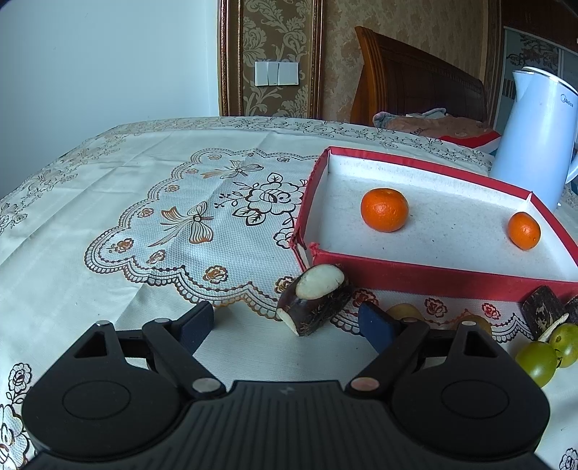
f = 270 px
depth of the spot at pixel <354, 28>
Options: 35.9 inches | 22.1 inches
35.9 inches
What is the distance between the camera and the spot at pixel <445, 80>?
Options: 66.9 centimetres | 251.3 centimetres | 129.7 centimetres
129.7 centimetres
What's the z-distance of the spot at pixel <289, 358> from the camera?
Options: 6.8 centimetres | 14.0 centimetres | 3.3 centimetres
14.0 centimetres
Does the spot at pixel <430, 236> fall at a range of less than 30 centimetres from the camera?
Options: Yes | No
Yes
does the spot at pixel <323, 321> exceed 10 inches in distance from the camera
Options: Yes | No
No
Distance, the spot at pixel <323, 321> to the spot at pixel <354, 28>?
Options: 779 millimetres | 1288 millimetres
1288 millimetres
